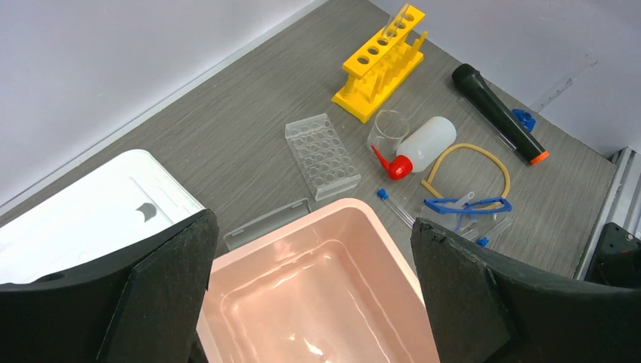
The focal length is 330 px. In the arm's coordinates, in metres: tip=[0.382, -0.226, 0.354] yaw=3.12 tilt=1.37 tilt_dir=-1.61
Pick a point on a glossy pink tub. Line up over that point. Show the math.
Glossy pink tub: pixel (314, 300)
Going straight down, the gripper lands at: (287, 313)
Offset right in the picture ≈ 0.037 m
Offset up in the picture ≈ 0.017 m
Picture right, in the arm's axes = (cos(yaw), sin(yaw)) = (cos(3.12), sin(3.12)) = (-1.000, 0.022)
Picture up, in the arm's axes = (-sin(yaw), cos(yaw)) = (-0.022, -1.000)
Move = offset right * picture right + offset up * picture up = 0.037 * (-1.000, 0.022) + 0.017 * (-0.022, -1.000) = (-0.037, -0.016) m
New position = tip + move = (0.382, -0.226) + (-0.037, -0.016) = (0.345, -0.242) m
Length of the move = sqrt((-0.037)^2 + (-0.016)^2) = 0.040 m
Lined up before the move (within 0.02 m)? 0.040 >= 0.02, so no
